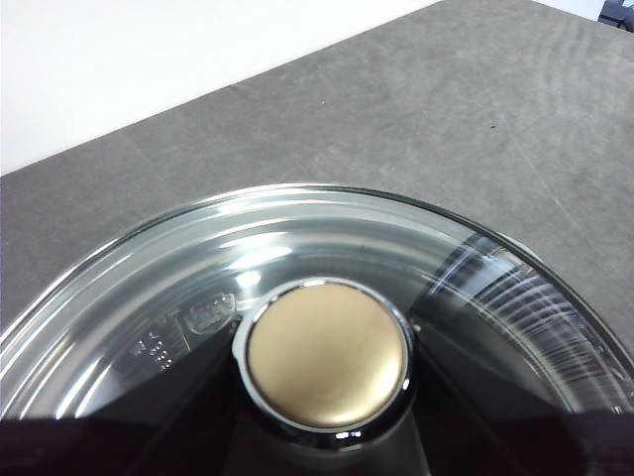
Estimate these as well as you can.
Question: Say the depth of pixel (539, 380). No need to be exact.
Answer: approximately 15 centimeters

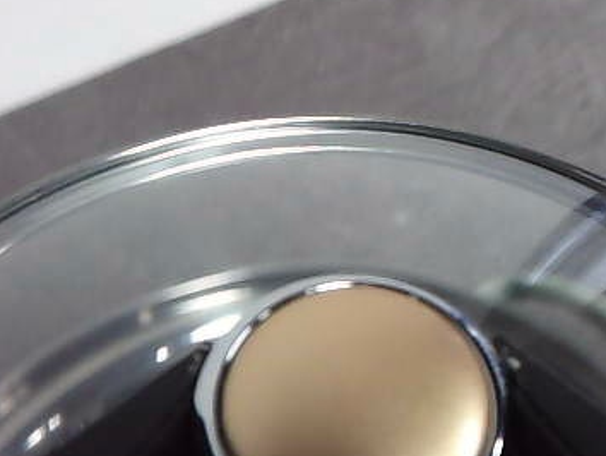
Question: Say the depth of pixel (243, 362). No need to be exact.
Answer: approximately 10 centimeters

